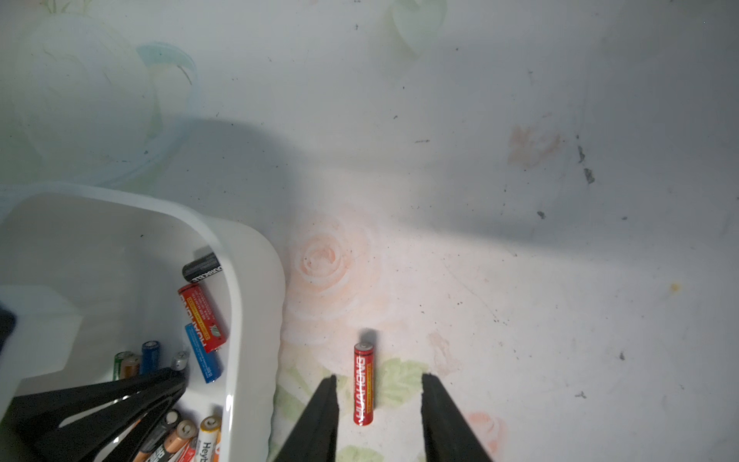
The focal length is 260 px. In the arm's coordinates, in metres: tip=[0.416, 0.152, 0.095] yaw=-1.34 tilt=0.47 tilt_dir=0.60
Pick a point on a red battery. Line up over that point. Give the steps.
Red battery: at (364, 384)
Where the gripper would land: (393, 313)
Offset right in the picture: about -0.017 m
Offset up in the picture: about -0.042 m
Picture right, in the arm's axes = (cos(yaw), sin(yaw)) = (cos(-1.34), sin(-1.34)) = (0.229, -0.973)
Picture up, in the arm's axes = (-sin(yaw), cos(yaw)) = (0.973, 0.229)
Move = offset right * picture right + offset up * picture up = -0.017 * (0.229, -0.973) + (-0.042) * (0.973, 0.229) = (-0.045, 0.007) m
Target = tip + move = (0.416, 0.152) + (-0.045, 0.007) = (0.371, 0.159) m
Length of the move = sqrt((-0.045)^2 + 0.007^2) = 0.046 m
Lined up to begin with (within 0.02 m)? 0.046 >= 0.02, so no
